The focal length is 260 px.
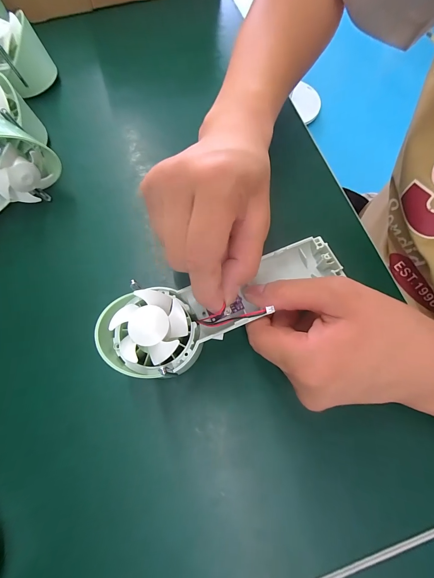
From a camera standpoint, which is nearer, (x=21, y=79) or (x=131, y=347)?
(x=131, y=347)

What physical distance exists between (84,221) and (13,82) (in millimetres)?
178

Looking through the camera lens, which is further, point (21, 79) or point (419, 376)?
point (21, 79)

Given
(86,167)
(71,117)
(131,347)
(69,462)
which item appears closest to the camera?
(131,347)

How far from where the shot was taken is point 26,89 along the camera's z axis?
294mm

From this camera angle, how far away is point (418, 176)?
190 mm

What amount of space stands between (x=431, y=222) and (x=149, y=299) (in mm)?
216

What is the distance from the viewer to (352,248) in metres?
0.255

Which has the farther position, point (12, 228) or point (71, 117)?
point (71, 117)

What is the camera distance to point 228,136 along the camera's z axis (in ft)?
0.562

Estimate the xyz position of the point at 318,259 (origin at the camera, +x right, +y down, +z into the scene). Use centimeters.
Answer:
(8.0, -2.3, 20.7)

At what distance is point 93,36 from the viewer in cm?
35.5

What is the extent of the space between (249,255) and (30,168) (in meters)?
0.205

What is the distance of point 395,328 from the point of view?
0.143m

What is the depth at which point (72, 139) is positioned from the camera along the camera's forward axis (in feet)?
0.932

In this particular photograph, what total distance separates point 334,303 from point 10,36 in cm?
41.0

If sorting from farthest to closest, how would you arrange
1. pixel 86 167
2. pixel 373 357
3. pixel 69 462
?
pixel 86 167 > pixel 69 462 > pixel 373 357

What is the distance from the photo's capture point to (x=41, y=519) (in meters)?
0.177

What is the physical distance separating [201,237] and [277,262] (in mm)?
87

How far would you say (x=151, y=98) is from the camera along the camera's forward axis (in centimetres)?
34.6

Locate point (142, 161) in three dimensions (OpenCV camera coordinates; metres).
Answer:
(-0.078, -0.134, 0.275)

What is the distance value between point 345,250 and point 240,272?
0.149m

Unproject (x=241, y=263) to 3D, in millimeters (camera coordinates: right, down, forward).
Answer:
(15, -16, 162)
